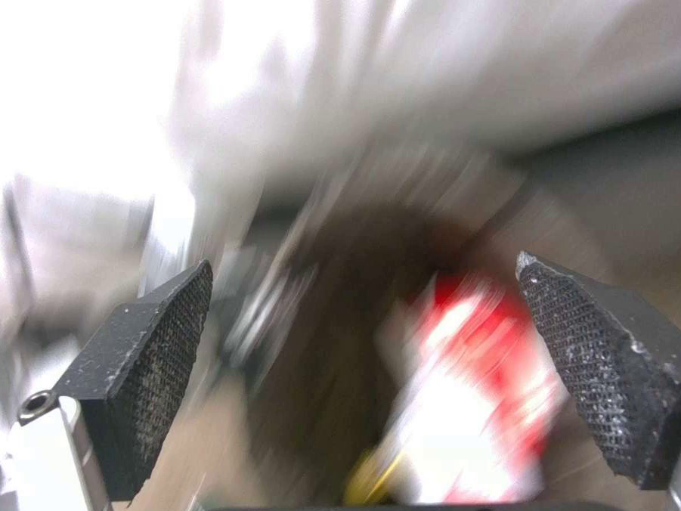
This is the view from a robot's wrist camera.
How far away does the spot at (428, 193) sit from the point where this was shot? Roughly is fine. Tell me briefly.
The spot at (428, 193) sits about 0.34 meters away.

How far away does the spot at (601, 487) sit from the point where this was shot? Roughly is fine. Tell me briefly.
The spot at (601, 487) sits about 0.28 meters away.

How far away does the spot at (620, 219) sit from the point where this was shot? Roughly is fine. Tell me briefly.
The spot at (620, 219) sits about 0.35 meters away.

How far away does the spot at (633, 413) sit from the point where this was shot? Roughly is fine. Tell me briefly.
The spot at (633, 413) sits about 0.08 meters away.

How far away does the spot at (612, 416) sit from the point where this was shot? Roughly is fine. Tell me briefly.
The spot at (612, 416) sits about 0.09 meters away.

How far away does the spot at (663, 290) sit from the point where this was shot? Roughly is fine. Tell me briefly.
The spot at (663, 290) sits about 0.32 meters away.

